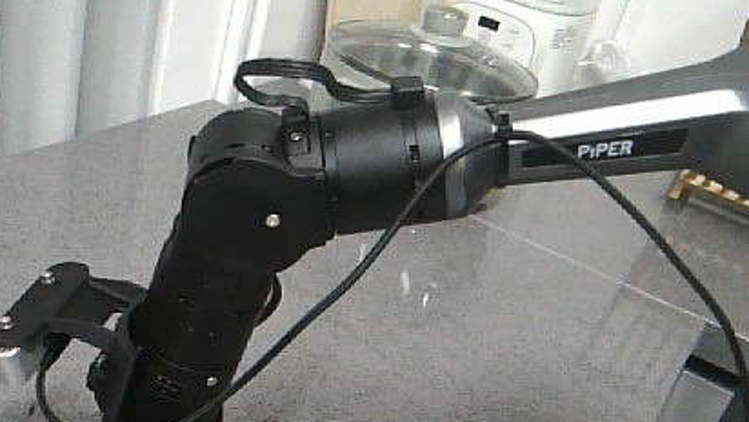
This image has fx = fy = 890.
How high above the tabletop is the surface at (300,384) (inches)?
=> 0.0 in
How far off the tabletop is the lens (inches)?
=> 15.8 in
